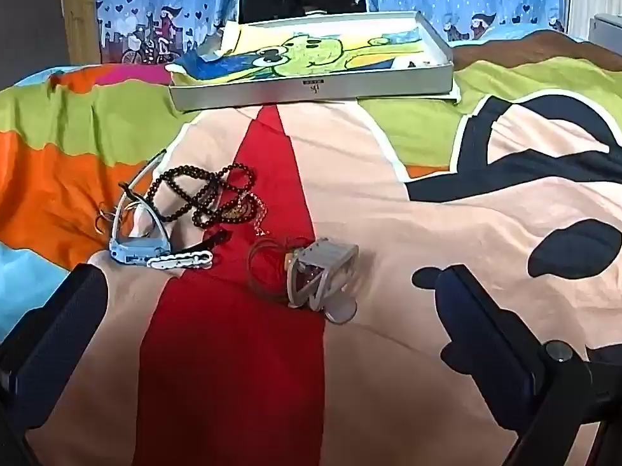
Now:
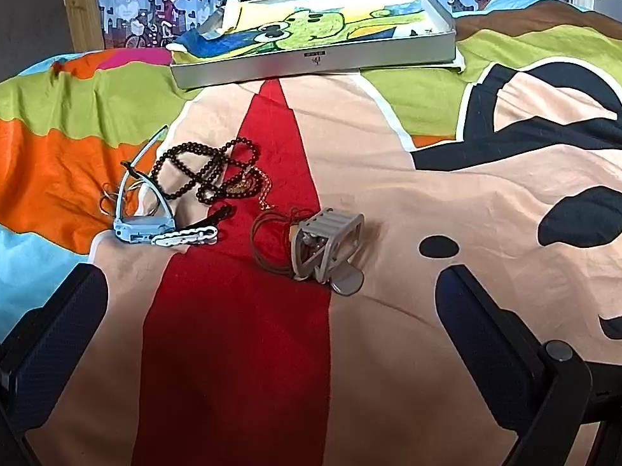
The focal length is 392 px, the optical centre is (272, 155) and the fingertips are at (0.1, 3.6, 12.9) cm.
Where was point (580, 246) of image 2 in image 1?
[569, 278]
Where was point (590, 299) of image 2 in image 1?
[578, 329]
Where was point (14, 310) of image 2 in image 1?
[9, 323]
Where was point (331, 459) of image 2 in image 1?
out of view
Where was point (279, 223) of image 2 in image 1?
[275, 251]
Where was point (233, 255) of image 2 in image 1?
[228, 281]
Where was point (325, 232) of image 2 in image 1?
[320, 262]
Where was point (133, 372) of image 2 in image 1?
[130, 393]
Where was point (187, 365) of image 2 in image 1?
[183, 388]
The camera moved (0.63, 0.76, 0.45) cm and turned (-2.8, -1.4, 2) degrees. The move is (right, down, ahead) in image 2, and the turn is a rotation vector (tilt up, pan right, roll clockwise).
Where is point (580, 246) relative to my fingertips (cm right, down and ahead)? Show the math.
Match in image 1: (569, 278)
Lens distortion: too large to triangulate
Estimated depth ≈ 23.2 cm
Right of the camera ≈ 24.4 cm
Down from the camera ≈ 7.2 cm
From the fingertips = (right, down, depth) - fingertips = (24.4, 7.2, 23.2) - (0.1, 3.6, 12.9) = (24.3, 3.6, 10.3) cm
Between the fingers? no
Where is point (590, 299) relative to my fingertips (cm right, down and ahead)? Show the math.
Match in image 1: (578, 329)
Lens distortion: too large to triangulate
Estimated depth ≈ 19.2 cm
Right of the camera ≈ 22.4 cm
Down from the camera ≈ 10.1 cm
From the fingertips = (right, down, depth) - fingertips = (22.4, 10.1, 19.2) - (0.1, 3.6, 12.9) = (22.3, 6.5, 6.3) cm
Between the fingers? no
